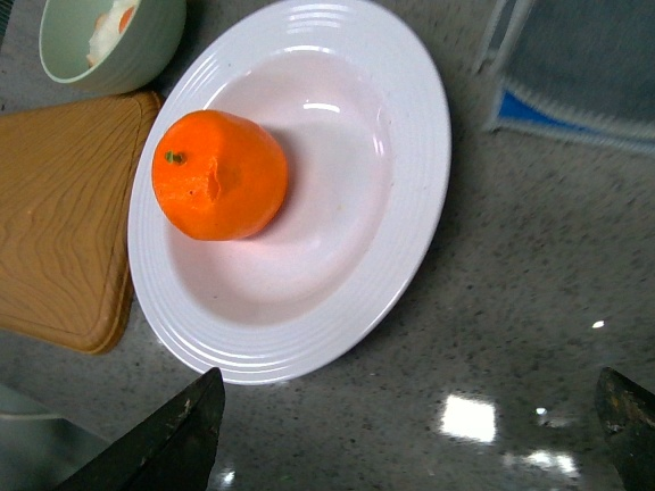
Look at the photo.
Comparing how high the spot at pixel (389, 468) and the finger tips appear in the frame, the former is lower.
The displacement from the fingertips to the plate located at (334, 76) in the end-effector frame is 26 millimetres left, 40 millimetres up and 209 millimetres forward.
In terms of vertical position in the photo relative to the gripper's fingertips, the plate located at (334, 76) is further up.
